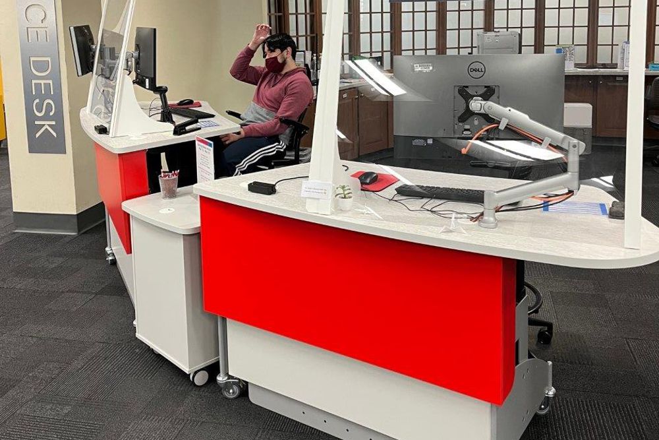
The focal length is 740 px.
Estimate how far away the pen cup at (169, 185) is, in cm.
318.8
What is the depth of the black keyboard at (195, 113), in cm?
427.3
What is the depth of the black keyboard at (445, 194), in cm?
227.1
